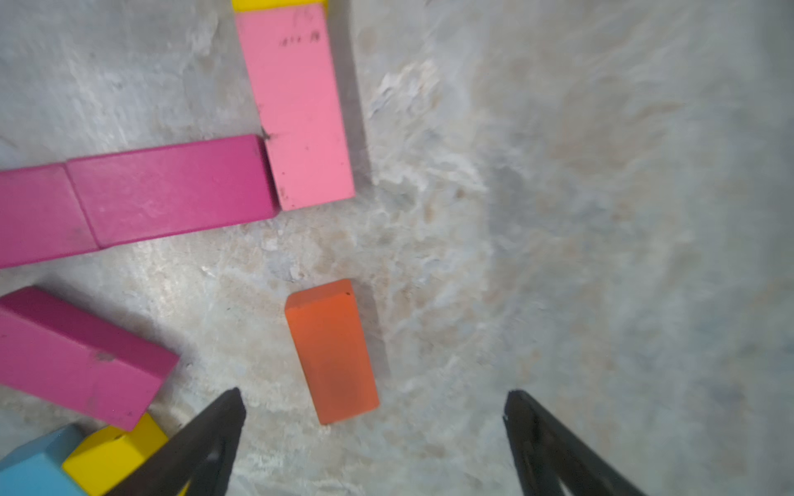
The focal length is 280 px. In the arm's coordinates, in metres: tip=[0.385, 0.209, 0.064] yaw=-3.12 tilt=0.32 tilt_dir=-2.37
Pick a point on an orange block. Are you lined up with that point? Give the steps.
Orange block: pixel (331, 352)
Where the gripper would land: (365, 351)
Gap right in the image ~ -0.015 m
Gap up in the image ~ 0.000 m
Image right, in the arm's axes = (cos(yaw), sin(yaw)) = (cos(-3.12), sin(-3.12)) = (-1.000, -0.022)
Image up, in the arm's axes = (-sin(yaw), cos(yaw)) = (0.022, -1.000)
Move = gap right * image right + gap up * image up = -0.015 * (-1.000, -0.022) + 0.000 * (0.022, -1.000) = (0.015, 0.000) m
Goal = tip + move = (0.385, 0.209) + (0.015, 0.000) = (0.400, 0.209) m
Distance to move = sqrt(0.015**2 + 0.000**2) = 0.015 m
Lined up (within 0.02 m)? 0.015 < 0.02, so yes
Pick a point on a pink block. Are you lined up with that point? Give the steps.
Pink block: pixel (296, 108)
Where the gripper would land: (365, 351)
Gap right in the image ~ -0.024 m
Gap up in the image ~ 0.092 m
Image right, in the arm's axes = (cos(yaw), sin(yaw)) = (cos(-3.12), sin(-3.12)) = (-1.000, -0.022)
Image up, in the arm's axes = (-sin(yaw), cos(yaw)) = (0.022, -1.000)
Move = gap right * image right + gap up * image up = -0.024 * (-1.000, -0.022) + 0.092 * (0.022, -1.000) = (0.026, -0.091) m
Goal = tip + move = (0.385, 0.209) + (0.026, -0.091) = (0.411, 0.118) m
Distance to move = sqrt(0.026**2 + (-0.091)**2) = 0.095 m
Lined up (within 0.02 m)? 0.095 >= 0.02, so no
